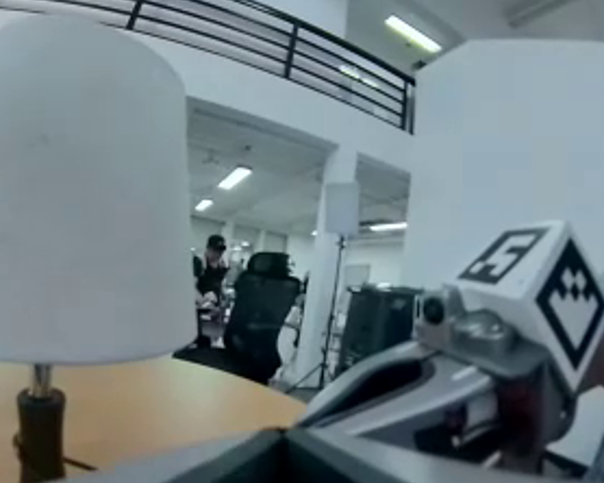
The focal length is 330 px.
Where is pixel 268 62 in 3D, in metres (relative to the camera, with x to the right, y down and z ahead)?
(-0.285, -1.670, 2.848)

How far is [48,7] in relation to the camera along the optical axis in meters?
1.994

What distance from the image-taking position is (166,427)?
0.361 metres

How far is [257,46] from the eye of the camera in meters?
2.799

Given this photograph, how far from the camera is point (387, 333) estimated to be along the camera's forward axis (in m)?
2.257

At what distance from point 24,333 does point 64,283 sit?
0.096 ft

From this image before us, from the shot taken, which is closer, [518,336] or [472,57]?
[518,336]

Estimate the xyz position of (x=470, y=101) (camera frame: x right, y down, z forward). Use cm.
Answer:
(150.5, -125.7, 270.0)

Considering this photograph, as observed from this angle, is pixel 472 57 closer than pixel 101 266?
No

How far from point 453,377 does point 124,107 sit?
7.65 inches

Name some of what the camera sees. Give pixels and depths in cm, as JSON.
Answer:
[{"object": "shade", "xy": [29, 196], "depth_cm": 12.0}]

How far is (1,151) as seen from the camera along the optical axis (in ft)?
0.336

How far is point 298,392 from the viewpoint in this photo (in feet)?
7.793

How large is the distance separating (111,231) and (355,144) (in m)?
3.111

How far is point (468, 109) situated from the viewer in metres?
2.714

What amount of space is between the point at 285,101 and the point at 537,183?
6.814ft

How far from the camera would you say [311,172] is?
161.96 inches

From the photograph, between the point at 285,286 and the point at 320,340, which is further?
the point at 320,340
